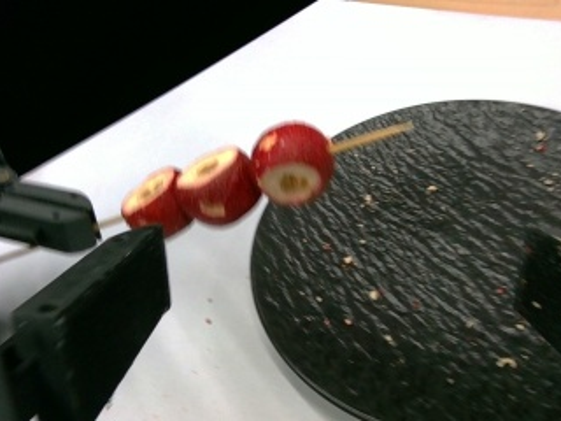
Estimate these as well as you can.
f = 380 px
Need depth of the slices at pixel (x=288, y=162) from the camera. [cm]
13.4 centimetres or so.
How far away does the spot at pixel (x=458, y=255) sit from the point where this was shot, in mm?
Close to 188 millimetres.
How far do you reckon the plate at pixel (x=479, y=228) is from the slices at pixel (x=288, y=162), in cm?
It's about 12.1 centimetres.
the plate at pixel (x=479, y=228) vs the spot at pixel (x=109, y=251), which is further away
The plate at pixel (x=479, y=228) is the farther one.
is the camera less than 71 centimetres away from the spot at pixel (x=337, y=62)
Yes.
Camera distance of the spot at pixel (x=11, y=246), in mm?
Somewhere near 373 millimetres.
